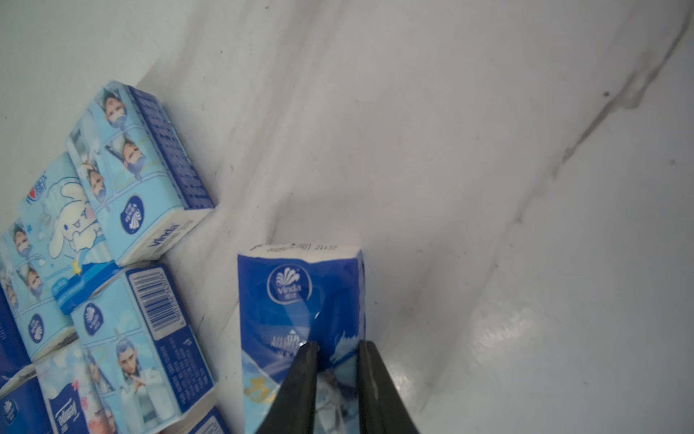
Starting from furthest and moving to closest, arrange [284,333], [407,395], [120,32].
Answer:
1. [120,32]
2. [407,395]
3. [284,333]

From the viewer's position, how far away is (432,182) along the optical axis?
4.01 inches

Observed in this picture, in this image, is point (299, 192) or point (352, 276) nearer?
point (352, 276)

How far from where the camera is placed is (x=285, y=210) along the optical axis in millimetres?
123

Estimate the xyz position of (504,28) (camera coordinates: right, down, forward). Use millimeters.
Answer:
(64, -67, 92)

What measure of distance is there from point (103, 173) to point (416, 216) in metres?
0.15

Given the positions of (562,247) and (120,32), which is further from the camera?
(120,32)

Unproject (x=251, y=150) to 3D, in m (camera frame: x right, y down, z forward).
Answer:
(-0.045, -0.033, 0.128)

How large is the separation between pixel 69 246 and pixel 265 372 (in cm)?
13.4

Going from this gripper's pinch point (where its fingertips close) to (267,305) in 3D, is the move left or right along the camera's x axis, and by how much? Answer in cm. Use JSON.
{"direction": "left", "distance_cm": 2.5}

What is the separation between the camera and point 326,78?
0.11 meters

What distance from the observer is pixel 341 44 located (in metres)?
0.11

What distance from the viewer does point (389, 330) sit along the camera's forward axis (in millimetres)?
109

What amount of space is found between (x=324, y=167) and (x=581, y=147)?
98mm

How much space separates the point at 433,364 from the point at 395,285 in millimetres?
34

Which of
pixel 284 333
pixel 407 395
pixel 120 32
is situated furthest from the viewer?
pixel 120 32

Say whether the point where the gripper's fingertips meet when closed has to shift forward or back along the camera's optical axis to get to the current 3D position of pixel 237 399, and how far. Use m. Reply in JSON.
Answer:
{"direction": "forward", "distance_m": 0.040}

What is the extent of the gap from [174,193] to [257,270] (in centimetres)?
6.4

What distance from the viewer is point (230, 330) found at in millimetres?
135

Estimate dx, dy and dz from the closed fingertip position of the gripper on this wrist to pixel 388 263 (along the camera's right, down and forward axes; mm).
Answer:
(22, -31, 13)

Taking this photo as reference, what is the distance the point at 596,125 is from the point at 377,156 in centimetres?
7.7

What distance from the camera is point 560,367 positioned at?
9.0 centimetres

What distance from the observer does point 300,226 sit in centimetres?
12.1

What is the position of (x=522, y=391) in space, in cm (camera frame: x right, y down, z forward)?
(7.2, 6.3, 9.4)

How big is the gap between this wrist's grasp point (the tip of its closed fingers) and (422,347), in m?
0.04

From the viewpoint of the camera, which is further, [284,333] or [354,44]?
[354,44]

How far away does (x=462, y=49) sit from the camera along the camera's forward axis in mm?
97
